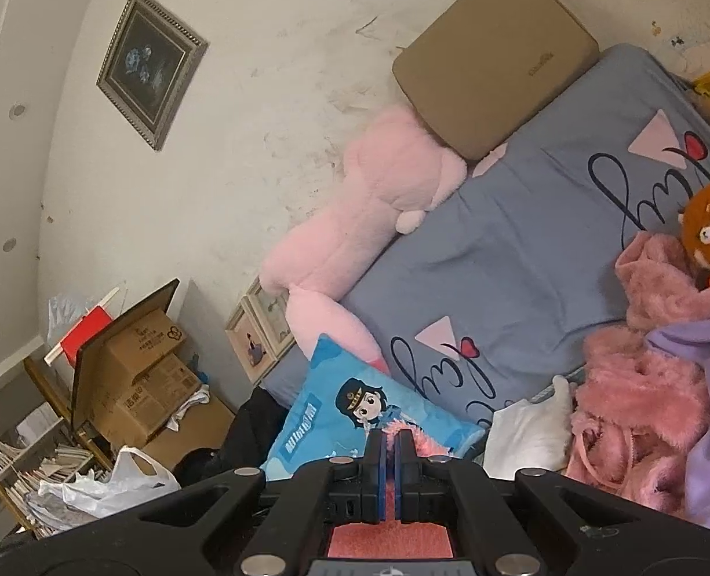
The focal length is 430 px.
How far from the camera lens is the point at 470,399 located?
87.7 centimetres

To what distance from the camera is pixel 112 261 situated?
176.0 cm

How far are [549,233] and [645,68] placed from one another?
1.186 ft

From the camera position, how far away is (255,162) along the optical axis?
119.9 centimetres

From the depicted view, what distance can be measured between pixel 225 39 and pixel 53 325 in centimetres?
119.7

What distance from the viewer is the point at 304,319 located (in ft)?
3.311

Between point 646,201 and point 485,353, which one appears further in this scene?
point 485,353

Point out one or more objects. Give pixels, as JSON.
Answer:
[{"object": "towel", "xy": [392, 542]}]

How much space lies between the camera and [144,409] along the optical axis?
1.256 m

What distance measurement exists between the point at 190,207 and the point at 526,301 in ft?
3.688

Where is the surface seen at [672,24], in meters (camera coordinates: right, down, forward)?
(0.617, -0.573, 0.573)

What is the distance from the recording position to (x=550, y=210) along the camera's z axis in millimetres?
697

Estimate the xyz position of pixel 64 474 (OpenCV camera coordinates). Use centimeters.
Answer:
(-220.1, 128.1, 242.7)

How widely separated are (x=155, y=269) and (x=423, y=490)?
1.744 m

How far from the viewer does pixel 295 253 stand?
1.030 metres

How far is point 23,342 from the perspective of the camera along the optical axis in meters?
2.675

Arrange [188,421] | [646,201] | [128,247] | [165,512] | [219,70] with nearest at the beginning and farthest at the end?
[165,512]
[646,201]
[219,70]
[188,421]
[128,247]

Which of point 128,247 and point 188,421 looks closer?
point 188,421
